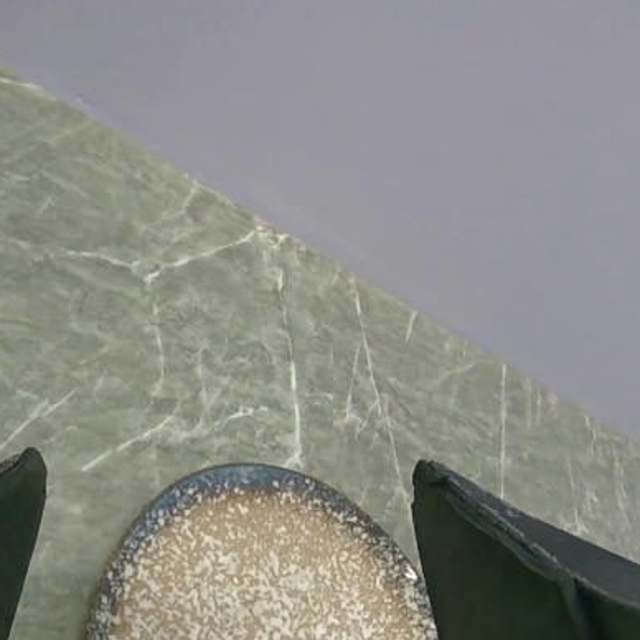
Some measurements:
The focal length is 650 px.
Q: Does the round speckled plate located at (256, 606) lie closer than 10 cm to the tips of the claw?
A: no
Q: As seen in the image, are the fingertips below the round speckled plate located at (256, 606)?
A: no
